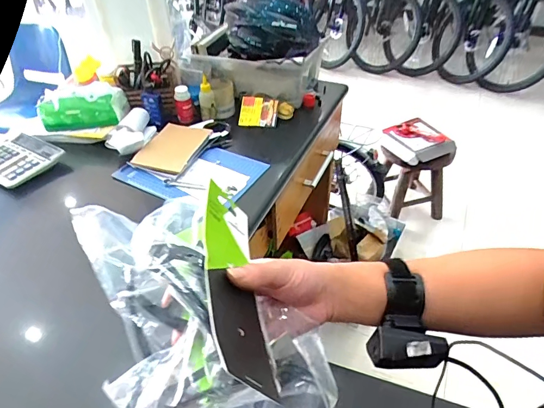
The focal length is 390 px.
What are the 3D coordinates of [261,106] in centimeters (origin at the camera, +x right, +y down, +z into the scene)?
(-2.9, -27.9, 112.6)

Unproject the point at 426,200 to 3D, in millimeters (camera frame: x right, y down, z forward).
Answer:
(836, -19, 2117)

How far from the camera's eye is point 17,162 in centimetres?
94.7

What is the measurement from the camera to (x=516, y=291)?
0.381m

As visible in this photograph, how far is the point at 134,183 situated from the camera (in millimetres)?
921

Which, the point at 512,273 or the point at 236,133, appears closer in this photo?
the point at 512,273

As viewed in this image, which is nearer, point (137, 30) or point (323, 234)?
point (137, 30)

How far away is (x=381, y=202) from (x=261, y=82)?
3.182 feet

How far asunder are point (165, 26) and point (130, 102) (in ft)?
0.742

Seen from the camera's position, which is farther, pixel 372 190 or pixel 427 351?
pixel 372 190

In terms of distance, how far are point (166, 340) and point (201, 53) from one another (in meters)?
1.022

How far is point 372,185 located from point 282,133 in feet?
3.020

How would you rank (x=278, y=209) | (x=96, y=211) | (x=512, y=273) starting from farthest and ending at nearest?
(x=278, y=209)
(x=512, y=273)
(x=96, y=211)

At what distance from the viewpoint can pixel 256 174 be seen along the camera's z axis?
92.9 cm

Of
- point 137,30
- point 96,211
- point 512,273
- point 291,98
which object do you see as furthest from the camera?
point 291,98

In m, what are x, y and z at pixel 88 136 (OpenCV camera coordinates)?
(-0.491, -0.180, 1.051)

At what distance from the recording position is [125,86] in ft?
3.549

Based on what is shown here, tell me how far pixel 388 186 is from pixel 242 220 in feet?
6.838

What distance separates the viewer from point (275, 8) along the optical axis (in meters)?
1.055

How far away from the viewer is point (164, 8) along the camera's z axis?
1046mm

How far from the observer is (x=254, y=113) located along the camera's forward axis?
1.121 metres

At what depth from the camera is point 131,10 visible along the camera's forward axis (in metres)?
1.014

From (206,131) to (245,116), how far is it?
0.412ft
